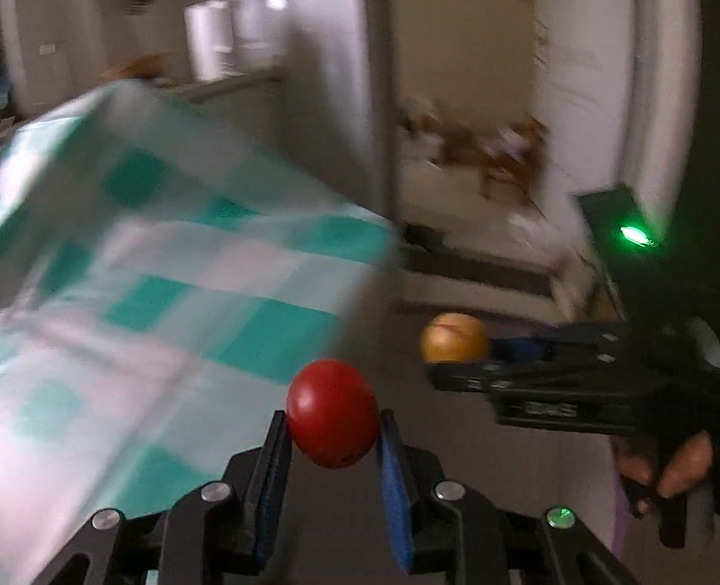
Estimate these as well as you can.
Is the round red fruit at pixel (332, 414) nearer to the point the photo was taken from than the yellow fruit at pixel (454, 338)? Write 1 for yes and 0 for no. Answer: 1
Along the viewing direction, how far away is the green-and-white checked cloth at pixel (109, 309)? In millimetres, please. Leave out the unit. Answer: 230
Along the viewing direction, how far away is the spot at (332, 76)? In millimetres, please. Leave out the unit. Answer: 1060
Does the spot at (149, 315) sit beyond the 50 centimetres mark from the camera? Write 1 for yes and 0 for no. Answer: 0
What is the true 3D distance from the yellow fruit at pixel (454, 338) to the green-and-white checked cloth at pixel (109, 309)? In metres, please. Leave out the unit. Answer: 0.245
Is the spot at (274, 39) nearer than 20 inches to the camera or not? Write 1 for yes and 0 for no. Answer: 0
